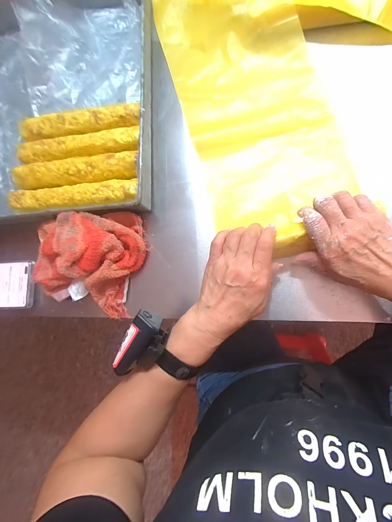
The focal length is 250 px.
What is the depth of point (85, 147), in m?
0.38
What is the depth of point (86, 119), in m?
0.39
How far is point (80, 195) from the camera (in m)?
0.37
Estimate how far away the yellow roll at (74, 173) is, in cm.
39.3
